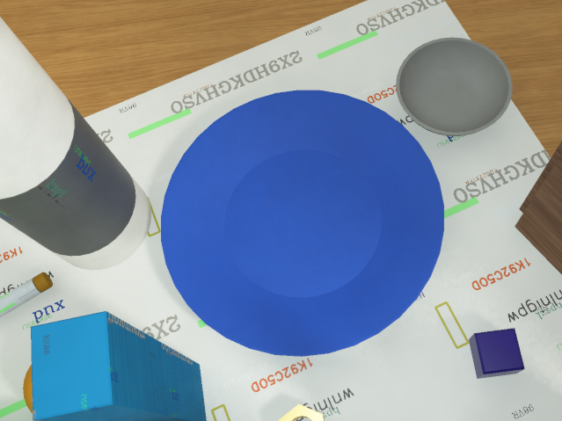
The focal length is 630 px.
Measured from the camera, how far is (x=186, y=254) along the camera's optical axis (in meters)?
0.508

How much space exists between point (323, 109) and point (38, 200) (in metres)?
0.249

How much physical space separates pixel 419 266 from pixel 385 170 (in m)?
0.090

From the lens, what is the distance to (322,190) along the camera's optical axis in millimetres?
528

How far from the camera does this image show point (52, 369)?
30.6cm

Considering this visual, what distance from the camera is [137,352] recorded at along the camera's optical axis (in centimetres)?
34.9

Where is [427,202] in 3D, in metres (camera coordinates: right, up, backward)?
(0.117, 0.006, -0.497)

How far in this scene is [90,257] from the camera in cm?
50.0

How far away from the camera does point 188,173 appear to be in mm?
532

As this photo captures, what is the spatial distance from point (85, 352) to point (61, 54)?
0.401 meters

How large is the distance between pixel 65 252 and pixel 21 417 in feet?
0.436

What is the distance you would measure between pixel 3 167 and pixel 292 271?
0.763ft

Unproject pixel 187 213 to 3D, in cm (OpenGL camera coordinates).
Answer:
(-7.7, -0.2, -52.3)

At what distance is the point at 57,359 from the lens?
0.307 m

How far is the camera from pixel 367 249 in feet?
1.656

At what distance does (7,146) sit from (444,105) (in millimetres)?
356

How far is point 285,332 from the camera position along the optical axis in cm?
47.6

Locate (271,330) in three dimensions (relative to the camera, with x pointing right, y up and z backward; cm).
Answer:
(-0.7, -9.1, -47.8)
